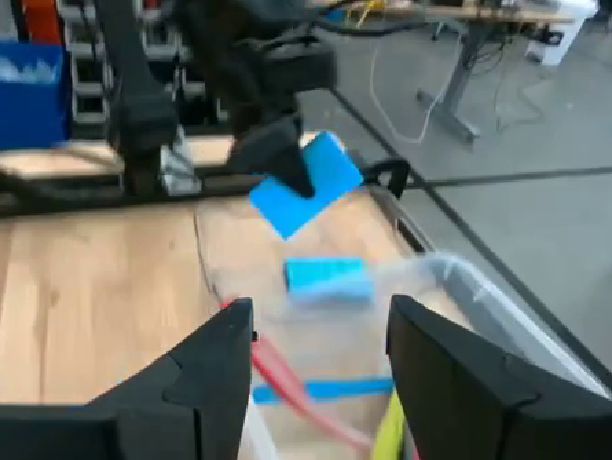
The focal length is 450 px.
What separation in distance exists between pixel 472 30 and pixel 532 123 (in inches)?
40.02

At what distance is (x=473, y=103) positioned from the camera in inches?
135.93

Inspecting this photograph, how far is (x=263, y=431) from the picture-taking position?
0.874 ft

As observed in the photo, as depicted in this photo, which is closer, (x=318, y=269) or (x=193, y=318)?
(x=193, y=318)

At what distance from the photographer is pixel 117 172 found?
65.2 centimetres

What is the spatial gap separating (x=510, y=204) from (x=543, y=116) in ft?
4.725

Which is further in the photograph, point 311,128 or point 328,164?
point 311,128

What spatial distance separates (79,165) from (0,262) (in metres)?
0.209

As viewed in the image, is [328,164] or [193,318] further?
[193,318]

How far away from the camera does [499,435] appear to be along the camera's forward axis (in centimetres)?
6.3

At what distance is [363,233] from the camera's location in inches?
26.52

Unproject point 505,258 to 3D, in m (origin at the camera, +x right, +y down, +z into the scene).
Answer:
(0.902, 0.130, 2.088)

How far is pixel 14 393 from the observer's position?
39.2cm

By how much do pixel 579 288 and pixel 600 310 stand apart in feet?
0.401

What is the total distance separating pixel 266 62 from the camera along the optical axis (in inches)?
14.36

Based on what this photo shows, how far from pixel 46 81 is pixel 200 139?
149.4 cm

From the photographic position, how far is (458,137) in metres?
2.966

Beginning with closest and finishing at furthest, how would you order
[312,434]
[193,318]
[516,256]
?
[312,434], [193,318], [516,256]

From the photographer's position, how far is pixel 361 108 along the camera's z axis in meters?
3.071

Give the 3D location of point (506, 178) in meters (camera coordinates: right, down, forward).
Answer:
(1.152, -0.296, 2.658)

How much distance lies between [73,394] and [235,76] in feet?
1.078

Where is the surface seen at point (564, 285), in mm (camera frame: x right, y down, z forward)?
(1121, 244, 2012)

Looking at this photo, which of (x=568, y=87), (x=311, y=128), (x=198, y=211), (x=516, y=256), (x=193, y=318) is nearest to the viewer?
(x=193, y=318)
